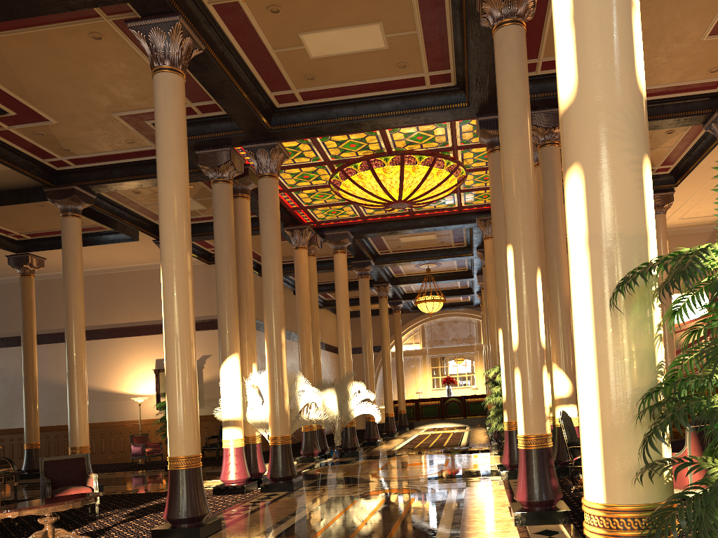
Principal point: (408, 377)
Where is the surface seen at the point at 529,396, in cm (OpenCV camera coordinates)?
(129, 20, 641)

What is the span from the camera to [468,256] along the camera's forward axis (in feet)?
65.0

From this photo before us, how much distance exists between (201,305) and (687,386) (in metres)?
18.8

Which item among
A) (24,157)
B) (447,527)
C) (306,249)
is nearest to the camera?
(447,527)

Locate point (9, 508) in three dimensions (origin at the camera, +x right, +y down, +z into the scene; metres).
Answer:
(-4.13, 1.37, 6.37)

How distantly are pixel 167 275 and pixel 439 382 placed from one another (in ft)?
83.3

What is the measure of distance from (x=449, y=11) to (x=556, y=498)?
6049mm

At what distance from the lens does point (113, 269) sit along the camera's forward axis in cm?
1963

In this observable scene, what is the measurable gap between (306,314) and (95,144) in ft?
19.6

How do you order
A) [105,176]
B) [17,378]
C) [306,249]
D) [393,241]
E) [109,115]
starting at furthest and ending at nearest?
[17,378], [393,241], [306,249], [105,176], [109,115]

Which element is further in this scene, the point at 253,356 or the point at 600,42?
the point at 253,356

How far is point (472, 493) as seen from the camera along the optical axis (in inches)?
338

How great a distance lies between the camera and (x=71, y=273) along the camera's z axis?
11.7 m

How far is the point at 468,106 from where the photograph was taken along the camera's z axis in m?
9.58

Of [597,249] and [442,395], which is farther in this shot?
[442,395]

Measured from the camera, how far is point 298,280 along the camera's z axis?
599 inches

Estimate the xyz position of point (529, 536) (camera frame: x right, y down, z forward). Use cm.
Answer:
(119, 151, 579)

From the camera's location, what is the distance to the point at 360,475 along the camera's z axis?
1164 cm

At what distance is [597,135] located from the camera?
7.90 ft

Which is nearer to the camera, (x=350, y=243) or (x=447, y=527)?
(x=447, y=527)

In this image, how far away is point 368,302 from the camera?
19377 mm

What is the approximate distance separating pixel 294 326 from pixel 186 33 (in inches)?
686

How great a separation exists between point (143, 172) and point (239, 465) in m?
5.92
